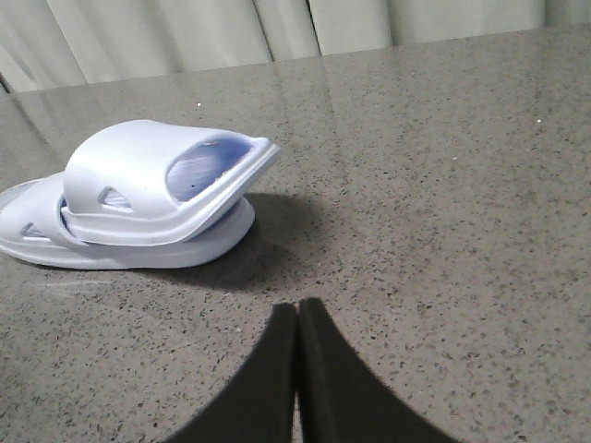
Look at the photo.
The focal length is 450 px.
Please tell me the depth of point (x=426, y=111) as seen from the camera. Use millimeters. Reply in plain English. Point (x=426, y=111) appears at a camera distance of 414 millimeters.
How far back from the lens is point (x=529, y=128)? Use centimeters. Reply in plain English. The range from the camera to point (x=529, y=128) is 35.0 centimeters.
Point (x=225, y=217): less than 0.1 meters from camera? Nope.
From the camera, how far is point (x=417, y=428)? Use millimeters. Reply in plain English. From the viewpoint of this photo, point (x=417, y=428) is 62 millimeters away.
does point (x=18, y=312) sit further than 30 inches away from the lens Nope.
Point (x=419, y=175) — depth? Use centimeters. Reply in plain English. The distance between the lens and point (x=419, y=175) is 33.9 centimeters.
